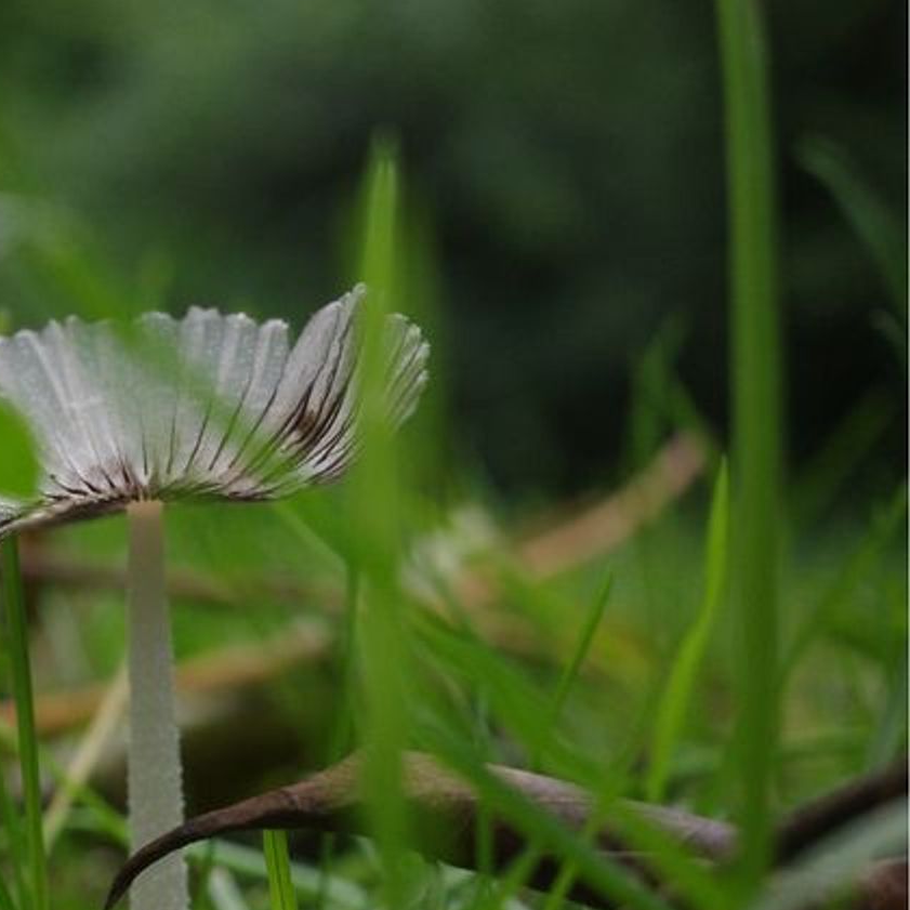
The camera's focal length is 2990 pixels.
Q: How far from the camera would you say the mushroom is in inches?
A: 8.5
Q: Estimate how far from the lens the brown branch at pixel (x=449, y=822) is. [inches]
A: 8.2
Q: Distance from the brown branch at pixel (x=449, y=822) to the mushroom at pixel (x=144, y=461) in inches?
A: 1.4
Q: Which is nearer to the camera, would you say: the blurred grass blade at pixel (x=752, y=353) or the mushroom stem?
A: blurred grass blade
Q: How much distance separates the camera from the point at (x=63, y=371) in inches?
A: 8.6
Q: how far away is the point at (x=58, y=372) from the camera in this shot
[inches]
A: 8.6
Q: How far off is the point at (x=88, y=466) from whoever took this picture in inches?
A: 8.6
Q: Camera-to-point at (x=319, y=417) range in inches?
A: 8.5
